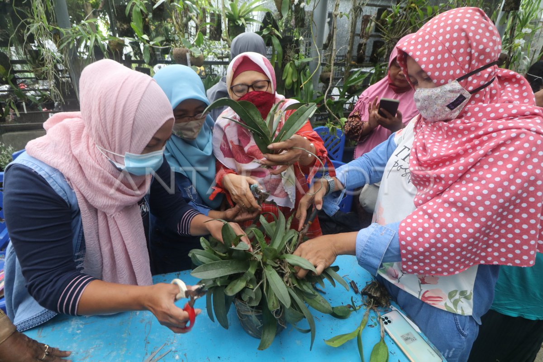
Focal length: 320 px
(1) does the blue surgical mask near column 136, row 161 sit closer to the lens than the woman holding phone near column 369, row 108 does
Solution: yes
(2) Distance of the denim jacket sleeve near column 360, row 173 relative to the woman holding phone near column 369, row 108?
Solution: about 65.5 centimetres
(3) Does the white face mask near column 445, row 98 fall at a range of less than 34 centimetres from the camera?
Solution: no
